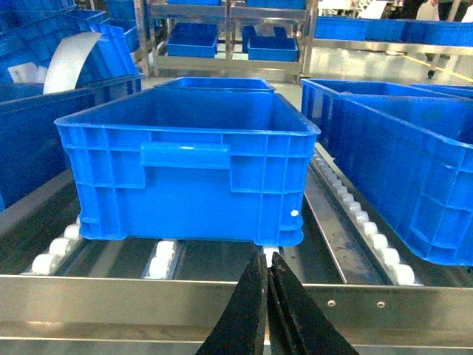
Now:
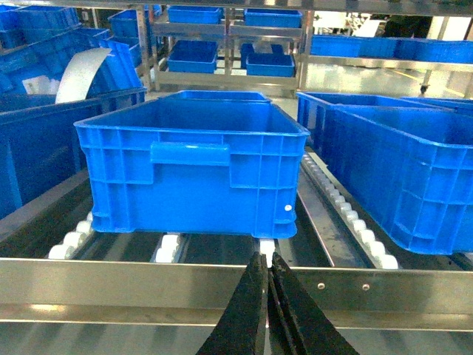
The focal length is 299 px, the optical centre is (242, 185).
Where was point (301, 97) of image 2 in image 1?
[306, 84]
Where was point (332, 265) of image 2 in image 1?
[344, 281]
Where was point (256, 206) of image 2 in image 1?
[259, 212]
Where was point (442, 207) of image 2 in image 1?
[467, 215]
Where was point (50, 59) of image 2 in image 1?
[37, 44]
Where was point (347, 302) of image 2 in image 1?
[360, 320]
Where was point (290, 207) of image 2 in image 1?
[296, 212]
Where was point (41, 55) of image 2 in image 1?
[27, 40]
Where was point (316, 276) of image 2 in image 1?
[326, 293]
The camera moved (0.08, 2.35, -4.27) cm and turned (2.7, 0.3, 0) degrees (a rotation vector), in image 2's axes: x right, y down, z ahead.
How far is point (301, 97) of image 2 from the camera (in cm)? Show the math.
In image 1: (306, 84)
Lens distortion: small
Corrected for the turn = (306, 84) rotated by (-2.7, -0.3, 0) degrees = (303, 100)
Disparity in y = 100 - 97 = 3 px, too small to triangulate
Depth: about 113.4 cm
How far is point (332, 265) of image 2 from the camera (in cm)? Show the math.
In image 1: (344, 281)
Lens distortion: small
Corrected for the turn = (344, 281) rotated by (-2.7, -0.3, 0) degrees = (344, 297)
Disparity in y = 297 - 265 = 32 px
Pixels from centre = 297 - 185 = 112 px
Depth = (focal length * move down - pixels from centre * move ahead) / disparity = (299 * 2.35 - 112 * (-4.27)) / 32 = (702.65 - (-478.24)) / 32 = 1180.89 / 32 = 36.9 cm
